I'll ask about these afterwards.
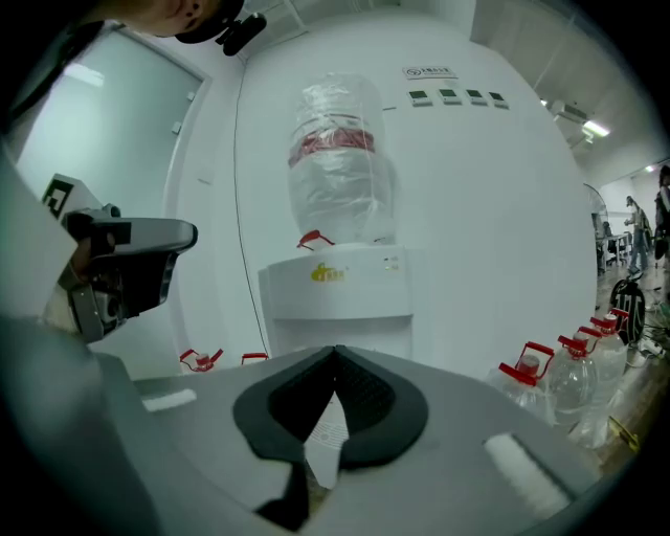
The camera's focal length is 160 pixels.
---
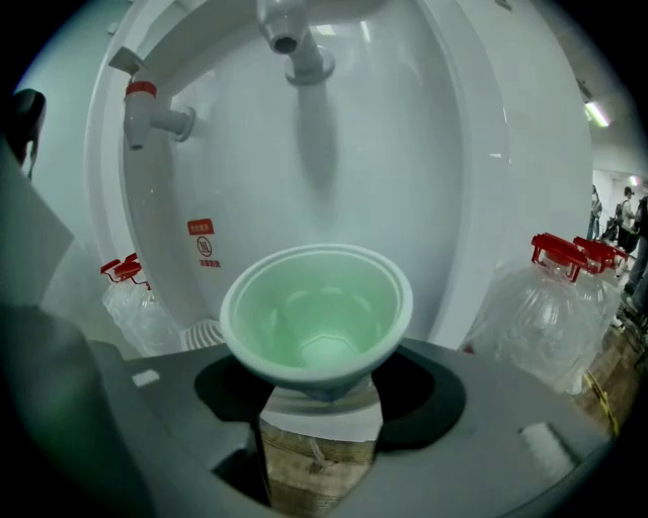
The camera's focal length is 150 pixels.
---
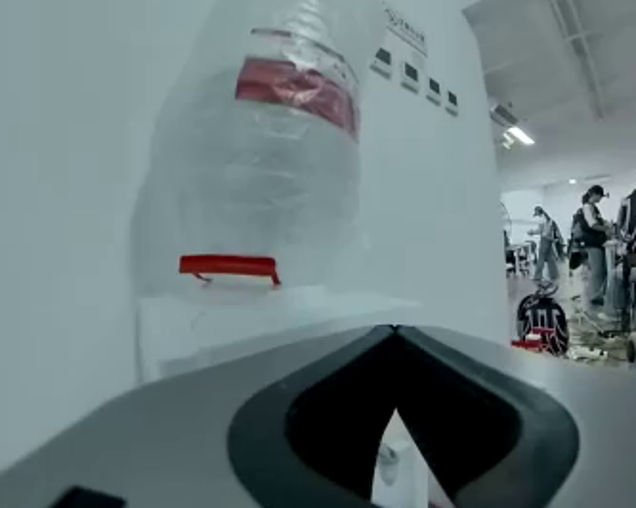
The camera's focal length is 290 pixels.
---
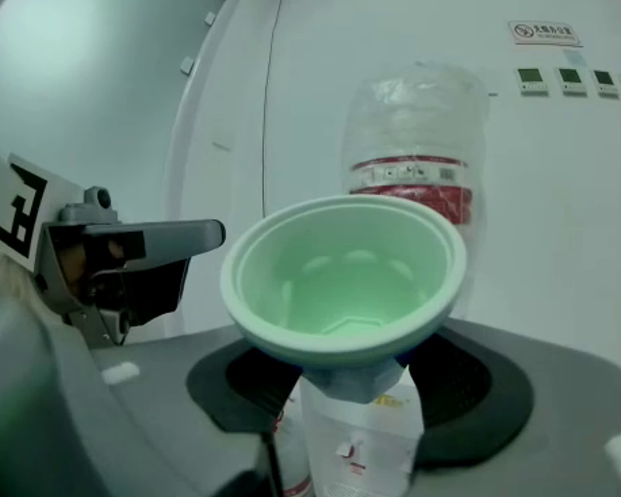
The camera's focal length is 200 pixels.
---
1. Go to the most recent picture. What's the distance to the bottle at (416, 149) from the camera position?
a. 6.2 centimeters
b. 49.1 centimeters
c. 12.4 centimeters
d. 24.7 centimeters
d
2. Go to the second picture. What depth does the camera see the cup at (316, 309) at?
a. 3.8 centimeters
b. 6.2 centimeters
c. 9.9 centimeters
c
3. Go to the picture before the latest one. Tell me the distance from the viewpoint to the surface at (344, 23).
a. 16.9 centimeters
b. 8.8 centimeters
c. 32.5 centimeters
c
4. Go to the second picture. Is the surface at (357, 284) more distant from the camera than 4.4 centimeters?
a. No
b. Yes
b
